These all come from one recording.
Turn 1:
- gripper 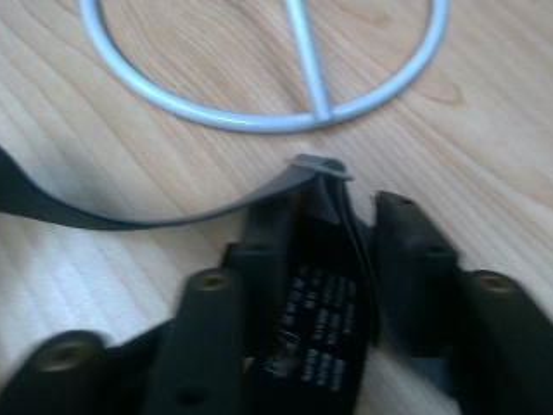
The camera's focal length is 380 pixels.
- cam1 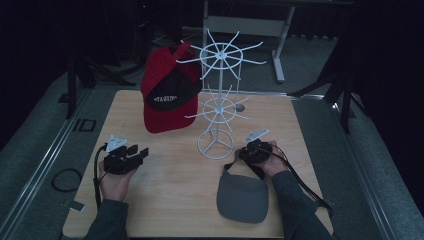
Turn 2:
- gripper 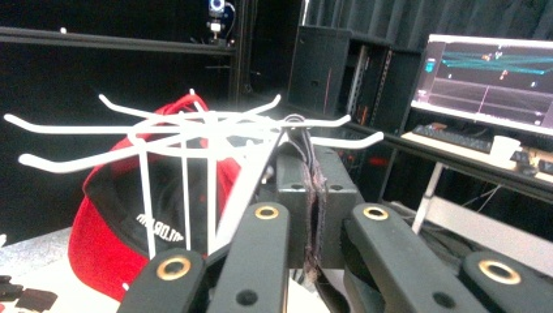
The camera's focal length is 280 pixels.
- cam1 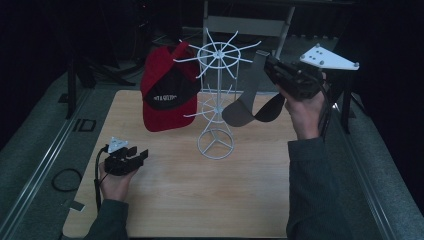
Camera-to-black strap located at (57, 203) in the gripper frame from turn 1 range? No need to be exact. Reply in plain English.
The range from the camera to the black strap located at (57, 203) in the gripper frame from turn 1 is 107 mm.

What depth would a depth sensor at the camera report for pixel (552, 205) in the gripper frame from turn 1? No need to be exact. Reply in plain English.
The distance between the lens and pixel (552, 205) in the gripper frame from turn 1 is 119 mm.

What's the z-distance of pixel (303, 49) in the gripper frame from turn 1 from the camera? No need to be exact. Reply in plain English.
Pixel (303, 49) in the gripper frame from turn 1 sits 116 mm from the camera.

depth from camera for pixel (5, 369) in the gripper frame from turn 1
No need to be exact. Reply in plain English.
From the lens, pixel (5, 369) in the gripper frame from turn 1 is about 100 mm away.

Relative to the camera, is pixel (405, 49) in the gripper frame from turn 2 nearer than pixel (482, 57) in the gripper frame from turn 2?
No

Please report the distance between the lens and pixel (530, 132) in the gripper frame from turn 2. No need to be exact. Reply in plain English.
The camera depth at pixel (530, 132) in the gripper frame from turn 2 is 1180 mm.

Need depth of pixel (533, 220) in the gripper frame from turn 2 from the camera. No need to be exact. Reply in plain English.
The camera is separated from pixel (533, 220) in the gripper frame from turn 2 by 1475 mm.

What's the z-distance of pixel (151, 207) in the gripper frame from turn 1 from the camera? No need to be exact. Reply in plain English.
The distance between the camera and pixel (151, 207) in the gripper frame from turn 1 comes out to 115 mm.

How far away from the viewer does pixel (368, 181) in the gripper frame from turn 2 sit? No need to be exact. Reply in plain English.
The distance from the camera to pixel (368, 181) in the gripper frame from turn 2 is 1846 mm.

